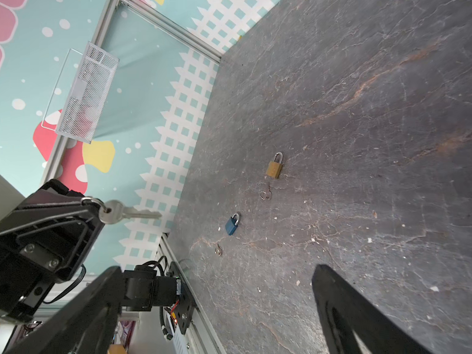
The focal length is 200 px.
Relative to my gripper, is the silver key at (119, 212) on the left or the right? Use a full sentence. To bring the tool in line with the silver key at (119, 212), nudge it left.
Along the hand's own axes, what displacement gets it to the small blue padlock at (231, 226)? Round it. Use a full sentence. Measured from the fingertips in the gripper's own frame, the small blue padlock at (231, 226) lies 3 cm to the right, 20 cm down and 25 cm forward.
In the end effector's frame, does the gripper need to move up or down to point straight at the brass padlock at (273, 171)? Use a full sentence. In the tool frame, pointing straight at the brass padlock at (273, 171) requires the gripper to move down.
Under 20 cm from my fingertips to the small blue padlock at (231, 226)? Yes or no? no
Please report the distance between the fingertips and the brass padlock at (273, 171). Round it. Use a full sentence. The brass padlock at (273, 171) sits 27 cm from the gripper's fingertips.
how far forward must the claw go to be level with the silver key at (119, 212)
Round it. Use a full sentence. In the pointing direction, the distance still to close between the jaws and the silver key at (119, 212) is 6 cm.
